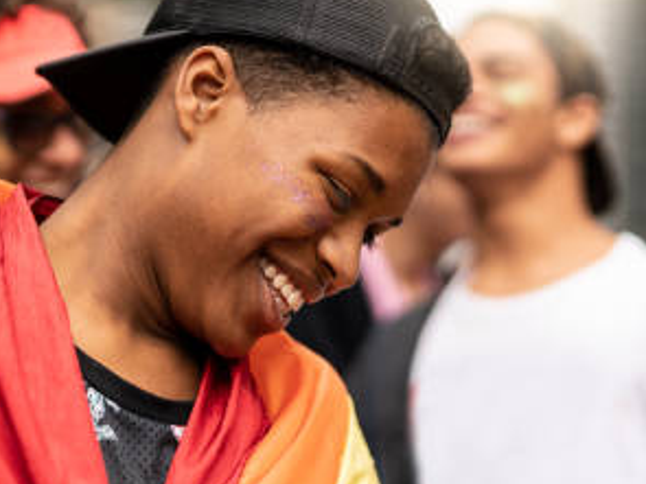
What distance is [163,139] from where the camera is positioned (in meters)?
1.70

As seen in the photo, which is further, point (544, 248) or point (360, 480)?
point (544, 248)

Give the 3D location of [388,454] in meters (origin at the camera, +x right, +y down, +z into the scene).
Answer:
(0.14, 0.44, 2.99)

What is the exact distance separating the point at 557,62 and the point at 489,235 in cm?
42

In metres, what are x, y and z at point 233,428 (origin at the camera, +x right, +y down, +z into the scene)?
(-0.11, 0.22, 1.73)

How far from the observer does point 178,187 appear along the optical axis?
1657 millimetres

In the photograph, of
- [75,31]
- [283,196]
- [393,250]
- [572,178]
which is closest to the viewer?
[283,196]

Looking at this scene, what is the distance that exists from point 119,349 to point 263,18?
0.44 meters

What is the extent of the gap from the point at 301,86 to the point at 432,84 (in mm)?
154

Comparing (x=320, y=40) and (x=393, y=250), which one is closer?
(x=320, y=40)

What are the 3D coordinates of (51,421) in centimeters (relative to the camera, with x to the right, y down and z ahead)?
(-29, 19, 154)

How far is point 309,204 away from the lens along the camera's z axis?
1.61m

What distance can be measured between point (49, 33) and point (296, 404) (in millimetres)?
1211

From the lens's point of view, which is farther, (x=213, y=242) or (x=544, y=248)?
(x=544, y=248)

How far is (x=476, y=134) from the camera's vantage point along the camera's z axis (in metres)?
3.10

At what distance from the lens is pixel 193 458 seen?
167 cm

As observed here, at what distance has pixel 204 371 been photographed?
5.89 ft

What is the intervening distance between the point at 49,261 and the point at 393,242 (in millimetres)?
4291

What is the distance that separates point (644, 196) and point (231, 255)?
60452 mm

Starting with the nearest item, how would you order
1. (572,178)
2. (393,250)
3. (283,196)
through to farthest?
(283,196), (572,178), (393,250)

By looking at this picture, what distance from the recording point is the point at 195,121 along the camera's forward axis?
1.67 m

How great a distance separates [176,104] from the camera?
169 cm

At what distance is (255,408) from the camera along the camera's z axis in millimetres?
1777
